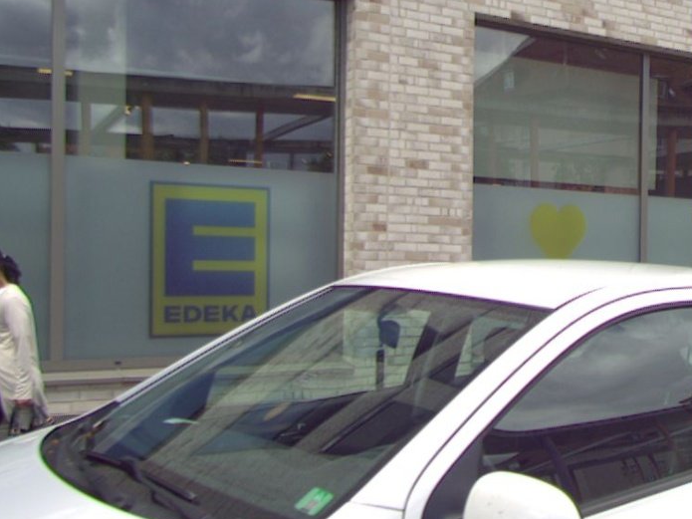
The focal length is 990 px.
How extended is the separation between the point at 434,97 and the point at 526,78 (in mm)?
1548

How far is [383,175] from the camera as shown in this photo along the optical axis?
9038 millimetres

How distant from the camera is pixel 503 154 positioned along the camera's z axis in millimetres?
10193

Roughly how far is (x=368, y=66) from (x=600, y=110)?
3182mm

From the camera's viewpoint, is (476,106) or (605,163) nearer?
(476,106)

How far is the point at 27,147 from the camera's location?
7.94m

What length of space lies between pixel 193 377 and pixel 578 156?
834 cm

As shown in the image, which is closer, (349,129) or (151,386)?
(151,386)

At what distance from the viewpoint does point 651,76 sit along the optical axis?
13303mm

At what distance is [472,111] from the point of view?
9926mm

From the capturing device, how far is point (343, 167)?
29.7 feet

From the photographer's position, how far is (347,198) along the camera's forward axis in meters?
9.05

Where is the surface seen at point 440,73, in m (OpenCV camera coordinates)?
(0.90, -1.68, 9.26)

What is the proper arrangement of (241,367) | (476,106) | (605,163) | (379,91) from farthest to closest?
(605,163), (476,106), (379,91), (241,367)

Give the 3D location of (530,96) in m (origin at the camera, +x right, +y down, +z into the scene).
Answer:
(1.97, -1.67, 10.39)

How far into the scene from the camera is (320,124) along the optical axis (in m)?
9.03

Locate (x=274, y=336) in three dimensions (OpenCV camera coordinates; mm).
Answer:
(-206, 220, 2996)

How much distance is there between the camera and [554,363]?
3.14 meters

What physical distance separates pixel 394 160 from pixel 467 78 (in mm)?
1111

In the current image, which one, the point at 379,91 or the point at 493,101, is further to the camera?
the point at 493,101

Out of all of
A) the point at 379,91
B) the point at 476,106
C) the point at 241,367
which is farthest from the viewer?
the point at 476,106

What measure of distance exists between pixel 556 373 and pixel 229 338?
104 centimetres

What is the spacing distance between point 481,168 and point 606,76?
2.00 meters
